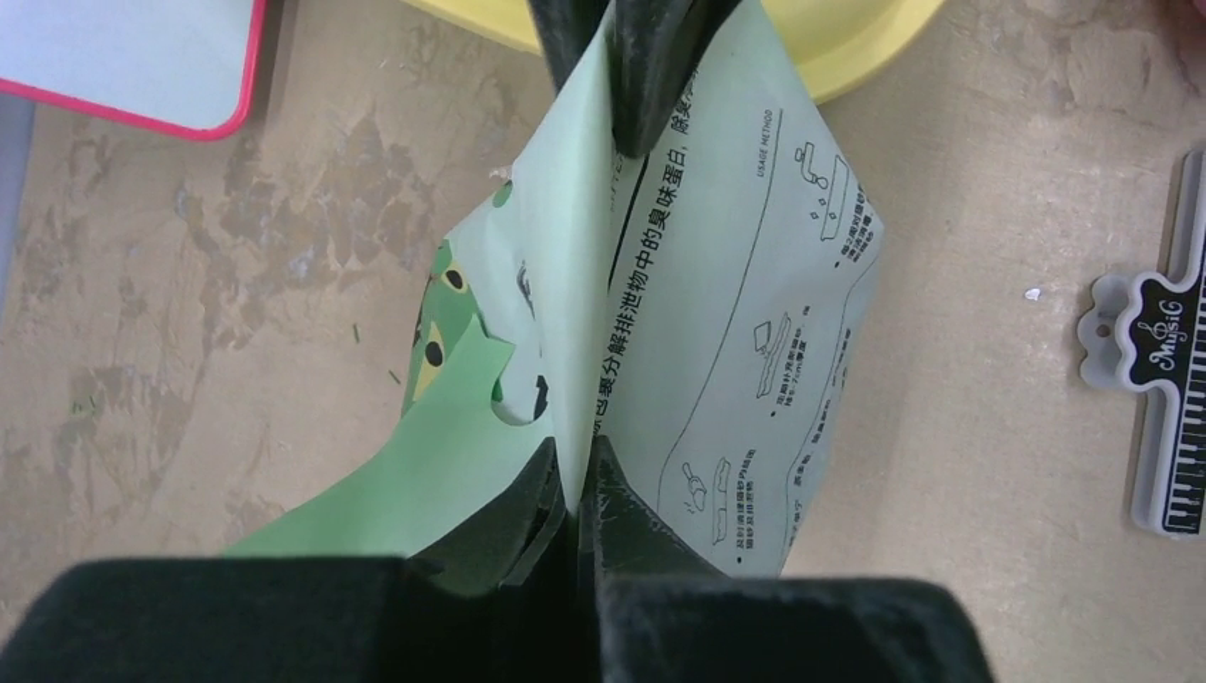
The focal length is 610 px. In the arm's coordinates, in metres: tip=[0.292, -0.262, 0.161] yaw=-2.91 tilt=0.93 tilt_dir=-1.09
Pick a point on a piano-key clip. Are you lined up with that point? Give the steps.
Piano-key clip: pixel (1141, 333)
Going straight down, the gripper lands at: (692, 419)
Offset right in the picture ≈ 0.169 m
Offset up in the picture ≈ 0.035 m
Picture right, in the arm's axes = (cos(yaw), sin(yaw)) = (cos(-2.91), sin(-2.91)) = (-0.973, -0.230)
Picture up, in the arm's axes = (-sin(yaw), cos(yaw)) = (0.230, -0.973)
Move = offset right × picture right + offset up × picture up = 0.169 × (-0.973, -0.230) + 0.035 × (0.230, -0.973) = (-0.156, -0.073) m
New position = tip + move = (0.292, -0.262) + (-0.156, -0.073) = (0.136, -0.335) m
Distance to move = √((-0.156)² + (-0.073)²) = 0.172 m
Lined up (within 0.02 m)? 0.172 ≥ 0.02, so no
